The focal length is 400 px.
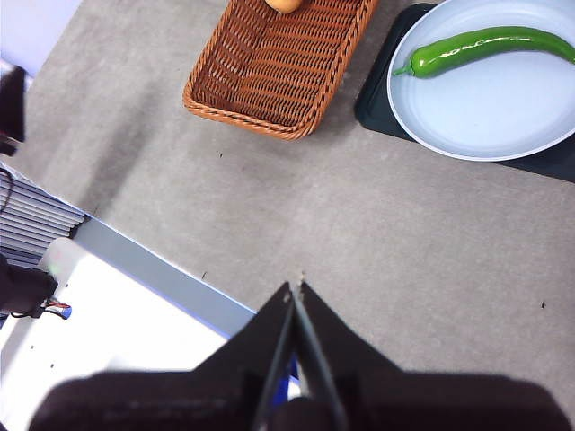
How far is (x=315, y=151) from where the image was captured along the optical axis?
478mm

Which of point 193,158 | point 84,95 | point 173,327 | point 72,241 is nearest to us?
point 173,327

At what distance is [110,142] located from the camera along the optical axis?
625 millimetres

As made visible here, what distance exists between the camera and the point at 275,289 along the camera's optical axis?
44.4cm

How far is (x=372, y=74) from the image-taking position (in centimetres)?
47.5

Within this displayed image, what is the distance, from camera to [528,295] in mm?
350

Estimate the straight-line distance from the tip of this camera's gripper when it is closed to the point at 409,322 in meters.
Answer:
0.29

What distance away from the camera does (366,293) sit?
1.326ft

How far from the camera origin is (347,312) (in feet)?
1.33

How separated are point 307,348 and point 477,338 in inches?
12.17

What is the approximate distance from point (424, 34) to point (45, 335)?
2.012 feet

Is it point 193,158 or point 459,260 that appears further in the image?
point 193,158

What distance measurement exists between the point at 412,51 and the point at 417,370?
32.5cm

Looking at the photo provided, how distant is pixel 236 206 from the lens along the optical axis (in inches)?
19.58

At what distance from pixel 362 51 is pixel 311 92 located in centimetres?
8.3

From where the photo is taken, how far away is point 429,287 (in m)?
0.38

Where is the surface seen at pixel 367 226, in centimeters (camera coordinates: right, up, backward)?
(7.7, -1.3, -42.5)

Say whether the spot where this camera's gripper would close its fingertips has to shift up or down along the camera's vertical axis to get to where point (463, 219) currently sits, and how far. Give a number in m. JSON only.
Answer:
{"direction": "up", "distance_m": 0.024}

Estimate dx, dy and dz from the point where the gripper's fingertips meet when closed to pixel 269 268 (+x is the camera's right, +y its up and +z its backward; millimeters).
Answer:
(-30, -32, -331)

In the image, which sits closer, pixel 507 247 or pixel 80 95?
pixel 507 247

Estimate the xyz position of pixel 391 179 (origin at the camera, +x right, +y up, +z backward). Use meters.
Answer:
(0.103, 0.037, -0.431)

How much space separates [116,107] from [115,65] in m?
0.09

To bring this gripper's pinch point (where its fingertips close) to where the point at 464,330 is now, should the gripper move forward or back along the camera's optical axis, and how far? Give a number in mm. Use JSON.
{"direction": "forward", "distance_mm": 238}

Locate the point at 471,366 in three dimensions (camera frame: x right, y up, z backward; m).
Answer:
(0.152, -0.132, -0.350)

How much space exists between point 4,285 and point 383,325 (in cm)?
47.1

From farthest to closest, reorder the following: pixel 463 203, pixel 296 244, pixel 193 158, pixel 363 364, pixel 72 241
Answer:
pixel 72 241 > pixel 193 158 > pixel 296 244 > pixel 463 203 > pixel 363 364

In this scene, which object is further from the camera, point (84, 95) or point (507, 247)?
point (84, 95)
